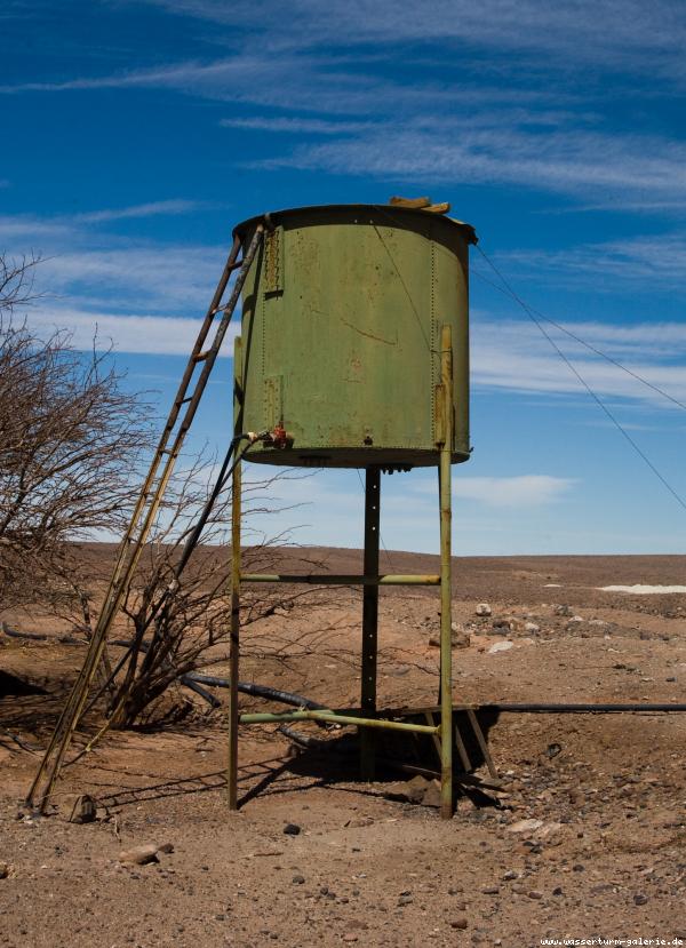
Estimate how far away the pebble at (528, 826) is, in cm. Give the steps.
Edges: (507, 828), (543, 823)
True span ≈ 27.2 cm
Span in the image = √((543 − 507)² + (828 − 823)²) = 36 px
Focal length ≈ 1070 px
Distance = focal length × true span ÷ span in the image = 1070 × 27.2 ÷ 36 = 808.4 cm
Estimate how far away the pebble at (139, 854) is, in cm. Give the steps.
Edges: (119, 859), (159, 853)
True span ≈ 26.6 cm
Span in the image = √((159 − 119)² + (859 − 853)²) = 40 px
Distance = focal length × true span ÷ span in the image = 1070 × 26.6 ÷ 40 = 711.5 cm
